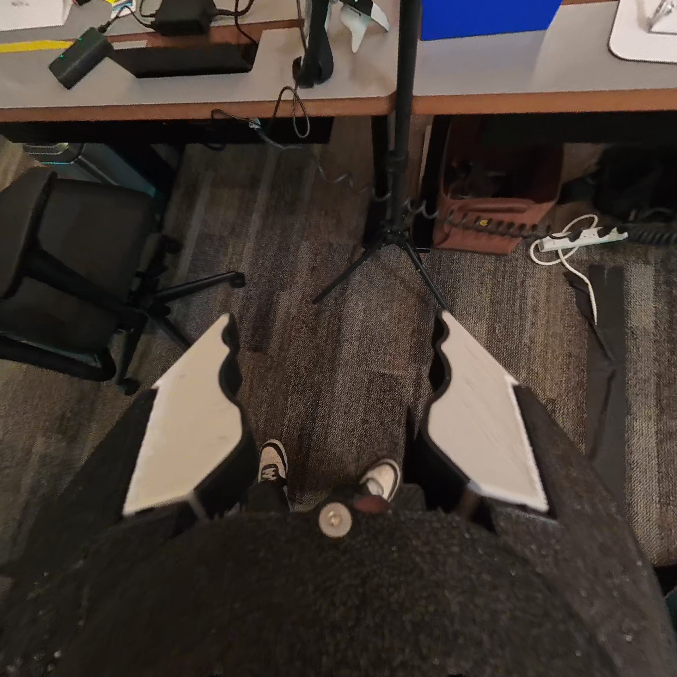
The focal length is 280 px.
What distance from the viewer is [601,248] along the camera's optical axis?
997 millimetres

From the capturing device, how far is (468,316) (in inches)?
40.56

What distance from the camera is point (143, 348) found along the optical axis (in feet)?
4.039

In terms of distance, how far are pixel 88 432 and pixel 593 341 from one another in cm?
195.3

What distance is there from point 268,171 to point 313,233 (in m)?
0.404

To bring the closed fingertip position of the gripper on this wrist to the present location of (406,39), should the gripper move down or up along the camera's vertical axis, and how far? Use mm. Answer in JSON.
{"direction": "up", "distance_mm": 369}

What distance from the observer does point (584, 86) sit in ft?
1.319

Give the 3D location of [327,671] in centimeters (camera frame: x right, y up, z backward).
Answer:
(-0.1, -4.3, -3.7)

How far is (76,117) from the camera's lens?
23.85 inches

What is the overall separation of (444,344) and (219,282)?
3.787 feet

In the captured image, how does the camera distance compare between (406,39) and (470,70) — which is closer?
(406,39)

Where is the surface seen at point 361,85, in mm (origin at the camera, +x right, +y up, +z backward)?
(38, 413, -465)

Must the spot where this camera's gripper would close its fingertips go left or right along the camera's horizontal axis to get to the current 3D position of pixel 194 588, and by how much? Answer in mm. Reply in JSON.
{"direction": "left", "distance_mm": 21}

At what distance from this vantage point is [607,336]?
940 mm

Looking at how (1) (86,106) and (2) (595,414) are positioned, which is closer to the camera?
(1) (86,106)

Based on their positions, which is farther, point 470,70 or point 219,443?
point 470,70

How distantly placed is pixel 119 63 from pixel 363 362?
0.946 m

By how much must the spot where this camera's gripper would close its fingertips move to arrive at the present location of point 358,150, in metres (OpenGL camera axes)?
(0.090, 0.810, -1.096)

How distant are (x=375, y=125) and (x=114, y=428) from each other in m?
1.055

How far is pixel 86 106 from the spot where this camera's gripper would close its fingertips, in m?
0.801

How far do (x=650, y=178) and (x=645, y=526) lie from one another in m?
1.078

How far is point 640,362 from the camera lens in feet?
2.982

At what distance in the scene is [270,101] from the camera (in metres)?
0.495

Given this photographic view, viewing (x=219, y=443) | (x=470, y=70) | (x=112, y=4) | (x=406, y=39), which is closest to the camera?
(x=219, y=443)

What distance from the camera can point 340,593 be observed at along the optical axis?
43 mm

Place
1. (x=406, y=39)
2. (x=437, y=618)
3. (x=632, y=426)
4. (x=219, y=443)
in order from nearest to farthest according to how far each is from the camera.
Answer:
(x=437, y=618) → (x=219, y=443) → (x=406, y=39) → (x=632, y=426)

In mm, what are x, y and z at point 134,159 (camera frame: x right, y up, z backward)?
(-879, 773, -1227)
